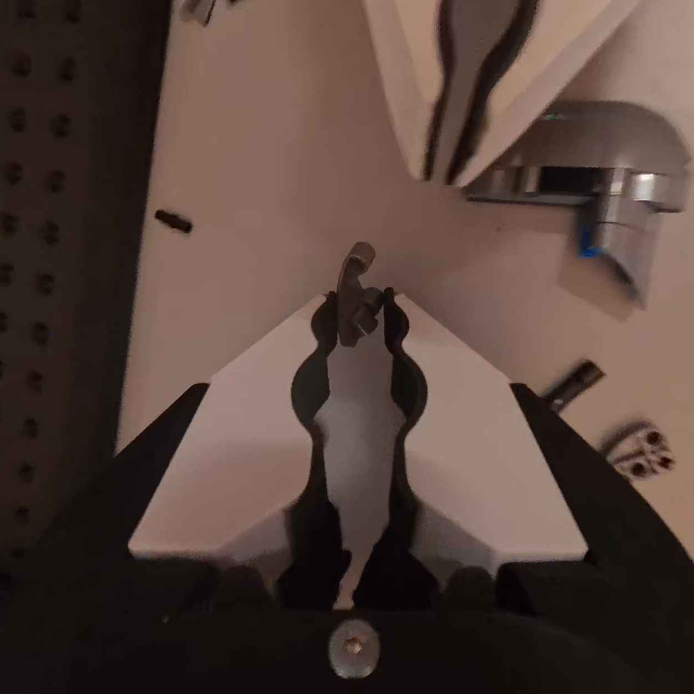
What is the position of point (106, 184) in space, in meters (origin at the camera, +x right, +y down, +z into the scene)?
(-0.099, -0.068, 0.186)

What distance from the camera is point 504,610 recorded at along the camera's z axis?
0.06 metres

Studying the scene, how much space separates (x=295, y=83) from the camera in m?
0.17

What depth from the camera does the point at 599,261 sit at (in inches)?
5.81

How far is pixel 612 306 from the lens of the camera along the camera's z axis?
14.8cm

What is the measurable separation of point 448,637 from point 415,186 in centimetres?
14.6

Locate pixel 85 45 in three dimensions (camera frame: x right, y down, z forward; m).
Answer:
(-0.101, -0.118, 0.175)

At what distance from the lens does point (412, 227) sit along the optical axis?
16.5 centimetres

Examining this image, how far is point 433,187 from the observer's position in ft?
0.53

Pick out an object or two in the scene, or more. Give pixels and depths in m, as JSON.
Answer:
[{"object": "smooth pale table", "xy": [265, 151], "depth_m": 0.179}, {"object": "curved grey lego assembly", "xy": [617, 175], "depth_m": 0.128}]

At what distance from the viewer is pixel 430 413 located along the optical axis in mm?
87

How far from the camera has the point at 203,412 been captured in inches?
3.43

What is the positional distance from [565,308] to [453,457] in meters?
0.10

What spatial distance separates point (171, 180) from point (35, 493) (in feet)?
0.50
